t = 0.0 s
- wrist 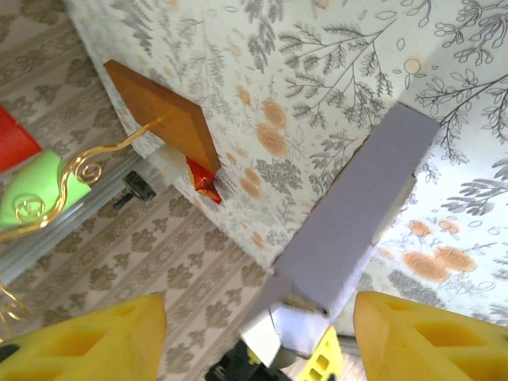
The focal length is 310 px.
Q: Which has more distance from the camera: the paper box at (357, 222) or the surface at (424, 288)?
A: The surface at (424, 288).
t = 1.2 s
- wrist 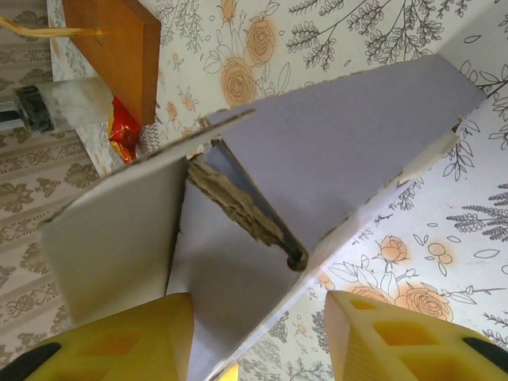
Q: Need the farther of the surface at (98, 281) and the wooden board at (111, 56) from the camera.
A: The wooden board at (111, 56).
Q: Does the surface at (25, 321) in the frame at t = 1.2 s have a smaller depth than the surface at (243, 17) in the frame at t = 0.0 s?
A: Nope.
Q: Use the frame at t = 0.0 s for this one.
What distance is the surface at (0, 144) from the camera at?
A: Approximately 40.5 cm.
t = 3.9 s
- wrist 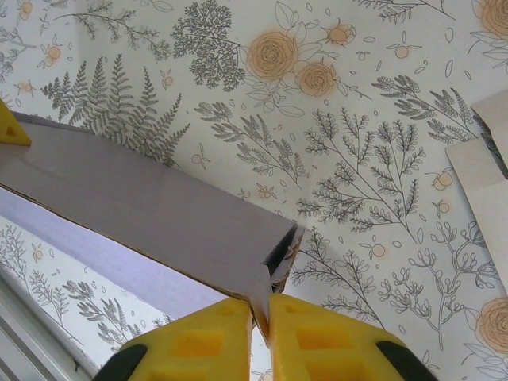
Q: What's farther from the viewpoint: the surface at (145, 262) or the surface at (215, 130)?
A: The surface at (215, 130).
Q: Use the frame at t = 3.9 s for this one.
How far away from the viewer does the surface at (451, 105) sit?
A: Approximately 22.1 cm.
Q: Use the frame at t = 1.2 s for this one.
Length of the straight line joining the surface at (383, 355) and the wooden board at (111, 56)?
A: Approximately 39.3 cm.
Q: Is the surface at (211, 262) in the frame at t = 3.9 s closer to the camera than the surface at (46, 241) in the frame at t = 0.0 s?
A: Yep.
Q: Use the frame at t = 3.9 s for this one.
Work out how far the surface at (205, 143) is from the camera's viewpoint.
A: Approximately 25.9 cm.
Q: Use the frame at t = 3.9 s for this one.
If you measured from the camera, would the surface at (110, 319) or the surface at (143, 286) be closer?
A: The surface at (143, 286).
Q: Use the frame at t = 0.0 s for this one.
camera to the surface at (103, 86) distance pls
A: Approximately 63.7 cm.
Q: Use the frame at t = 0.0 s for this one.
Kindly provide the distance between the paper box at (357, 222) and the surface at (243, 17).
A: Approximately 17.7 cm.
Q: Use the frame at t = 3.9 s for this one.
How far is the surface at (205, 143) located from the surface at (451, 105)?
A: Approximately 18.9 cm.
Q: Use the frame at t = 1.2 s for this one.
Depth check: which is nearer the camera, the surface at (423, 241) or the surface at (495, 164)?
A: The surface at (495, 164).
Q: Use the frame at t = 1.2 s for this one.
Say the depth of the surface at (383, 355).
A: Approximately 5.9 cm.
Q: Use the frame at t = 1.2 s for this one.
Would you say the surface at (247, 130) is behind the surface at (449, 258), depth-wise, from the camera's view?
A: Nope.
